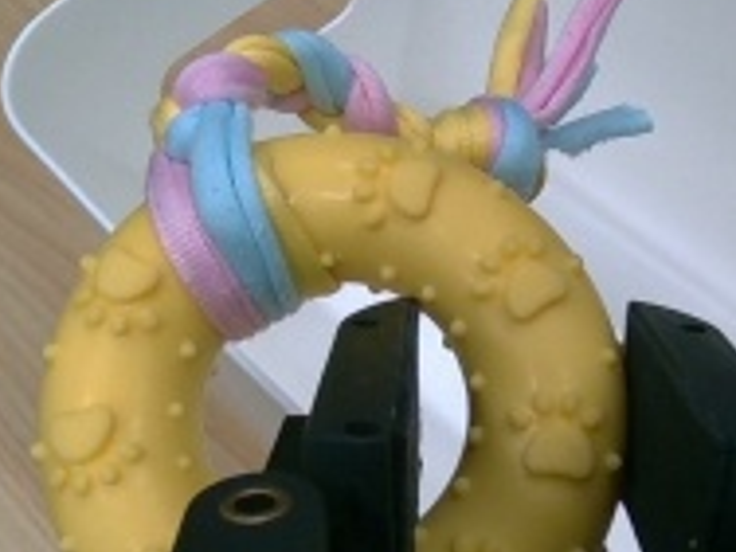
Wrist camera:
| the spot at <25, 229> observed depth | 0.390 meters |
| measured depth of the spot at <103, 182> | 0.263 meters |
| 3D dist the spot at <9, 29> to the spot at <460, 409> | 0.313 meters |
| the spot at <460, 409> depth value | 0.316 meters |
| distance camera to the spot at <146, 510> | 0.096 meters |
